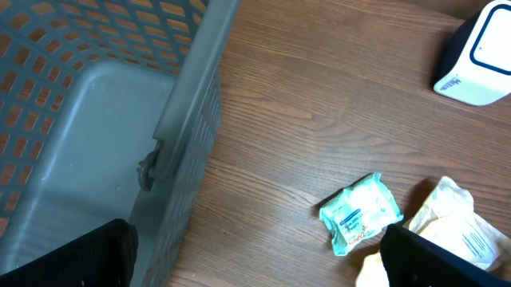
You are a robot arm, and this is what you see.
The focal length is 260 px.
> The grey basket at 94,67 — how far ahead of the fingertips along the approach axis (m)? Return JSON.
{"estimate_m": 0.337}
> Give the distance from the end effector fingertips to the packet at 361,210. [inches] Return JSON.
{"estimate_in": 12.5}
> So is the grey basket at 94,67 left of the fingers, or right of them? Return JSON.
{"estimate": "left"}
